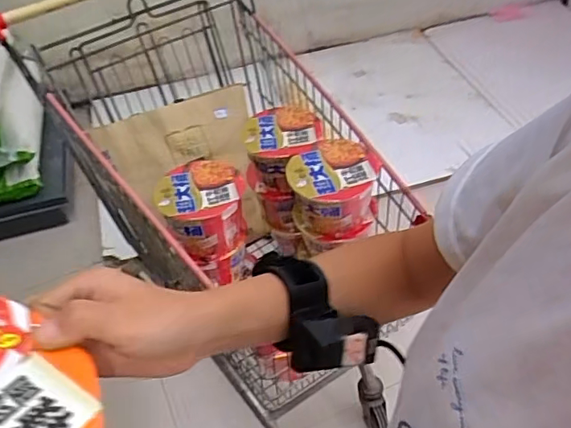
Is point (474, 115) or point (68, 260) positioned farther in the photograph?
point (474, 115)

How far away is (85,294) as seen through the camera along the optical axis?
30.0cm

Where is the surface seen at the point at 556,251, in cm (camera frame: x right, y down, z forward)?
(12.3, 1.7, 24.3)

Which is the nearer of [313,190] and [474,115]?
[313,190]

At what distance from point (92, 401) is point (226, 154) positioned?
922mm

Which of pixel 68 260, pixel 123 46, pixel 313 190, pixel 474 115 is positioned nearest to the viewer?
pixel 313 190

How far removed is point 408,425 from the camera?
31.8 cm

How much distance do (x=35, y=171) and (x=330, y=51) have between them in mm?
1329

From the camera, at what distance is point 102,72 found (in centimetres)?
108.0

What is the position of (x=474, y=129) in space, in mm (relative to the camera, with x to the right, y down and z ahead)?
(709, -316, 2007)

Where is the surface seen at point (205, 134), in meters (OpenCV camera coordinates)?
(-0.168, -0.167, 1.122)

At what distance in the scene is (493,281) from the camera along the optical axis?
280mm

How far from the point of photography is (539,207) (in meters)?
0.26

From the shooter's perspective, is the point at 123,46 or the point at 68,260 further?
the point at 68,260

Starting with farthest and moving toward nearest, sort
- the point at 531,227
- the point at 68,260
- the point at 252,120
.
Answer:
the point at 68,260, the point at 252,120, the point at 531,227

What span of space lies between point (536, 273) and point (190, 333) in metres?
0.19

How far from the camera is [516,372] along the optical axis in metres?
0.24

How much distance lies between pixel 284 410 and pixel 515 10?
2.12m

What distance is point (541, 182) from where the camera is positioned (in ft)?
0.87

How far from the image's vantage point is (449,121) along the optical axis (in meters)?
2.01

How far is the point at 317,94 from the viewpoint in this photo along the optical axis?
39.94 inches

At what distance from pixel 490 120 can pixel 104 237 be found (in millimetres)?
1473

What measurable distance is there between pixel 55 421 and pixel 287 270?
182 mm
